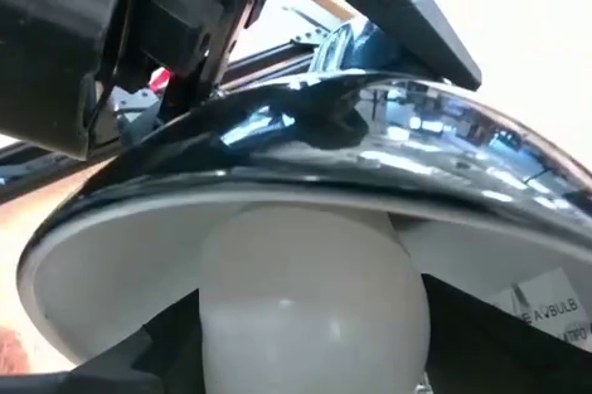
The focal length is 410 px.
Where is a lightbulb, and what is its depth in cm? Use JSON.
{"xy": [313, 320], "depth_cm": 7.3}
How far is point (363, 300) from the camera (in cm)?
7.5
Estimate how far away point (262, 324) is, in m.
0.074
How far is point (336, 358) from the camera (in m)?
0.074
